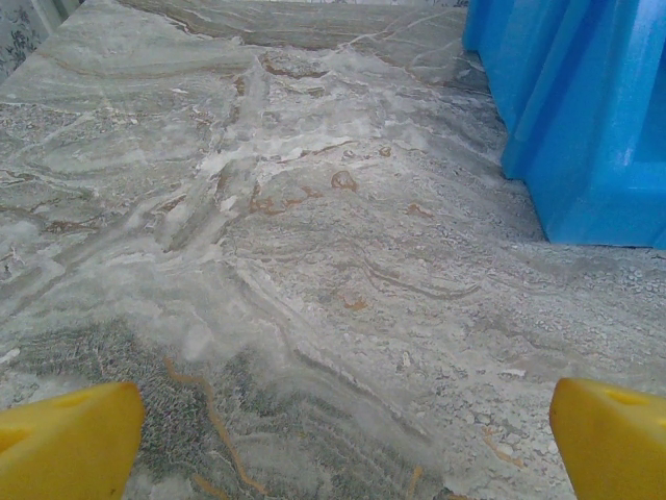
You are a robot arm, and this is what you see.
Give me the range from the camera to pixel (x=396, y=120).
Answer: The z-distance from the camera to pixel (x=396, y=120) is 251 millimeters.
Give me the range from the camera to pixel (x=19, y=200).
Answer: The z-distance from the camera to pixel (x=19, y=200) is 209 millimeters.
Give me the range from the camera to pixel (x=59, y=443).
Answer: The z-distance from the camera to pixel (x=59, y=443) is 69 millimeters.
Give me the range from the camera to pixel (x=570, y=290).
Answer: The z-distance from the camera to pixel (x=570, y=290) is 179 millimeters.
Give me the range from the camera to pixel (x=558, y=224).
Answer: The z-distance from the camera to pixel (x=558, y=224) is 170 millimeters.
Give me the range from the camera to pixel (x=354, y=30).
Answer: The z-distance from the camera to pixel (x=354, y=30) is 323 millimeters.
